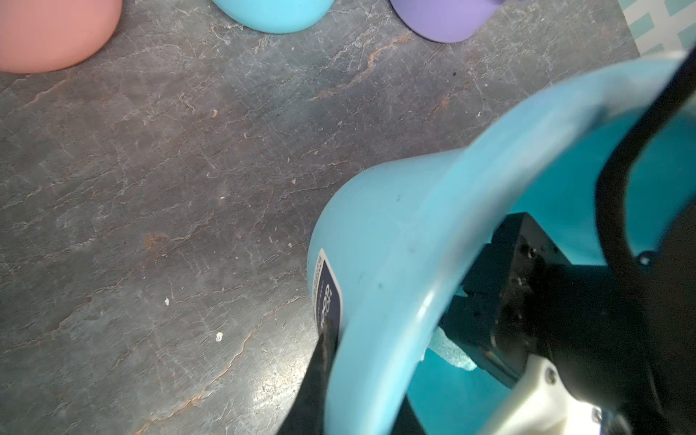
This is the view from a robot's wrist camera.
Q1. Let me check the distance from the dark label at [328, 290] to the spot at [138, 111].
A1. Looks like 29.8 centimetres.

Q2. What's the spatial distance between the spot at [108, 52] and the spot at [282, 290]?
A2. I get 30.3 centimetres.

Q3. how far between the spot at [230, 299] and the spot at [87, 176]
A3. Approximately 18.1 centimetres.

Q4. How far is the dark label at [328, 290] from me, looking through this camera?
A4. Roughly 9.9 centimetres.

Q5. From the camera, how far is the spot at [138, 111]?
A5. About 25.7 centimetres.

Q6. Could you estimate how far the spot at [230, 299] is from the camera?
A6. Somewhere near 25.2 centimetres.

